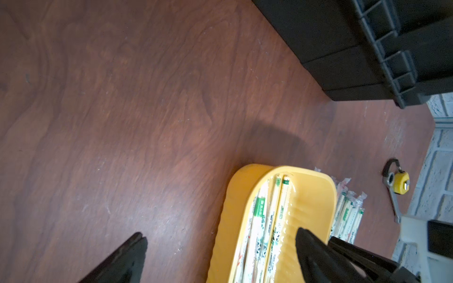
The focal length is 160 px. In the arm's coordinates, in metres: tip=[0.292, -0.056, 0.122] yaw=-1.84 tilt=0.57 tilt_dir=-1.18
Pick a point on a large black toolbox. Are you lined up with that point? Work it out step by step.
Large black toolbox: at (343, 49)
Going straight down, the gripper lands at: (183, 177)
Offset right in the picture ~ 0.181 m
Offset up in the picture ~ 0.142 m
Picture right, in the arm's axes = (cos(yaw), sin(yaw)) = (cos(-1.84), sin(-1.84)) = (-0.266, -0.964)
Picture up, in the arm's axes = (-sin(yaw), cos(yaw)) = (0.964, -0.266)
Move = offset right * picture right + offset up * picture up = 0.181 * (-0.266, -0.964) + 0.142 * (0.964, -0.266) = (0.089, -0.212) m
Target = tip + move = (0.292, -0.056) + (0.089, -0.212) = (0.381, -0.268) m
Length of the move = sqrt(0.089**2 + (-0.212)**2) = 0.230 m
Lined up (within 0.02 m)? 0.230 >= 0.02, so no
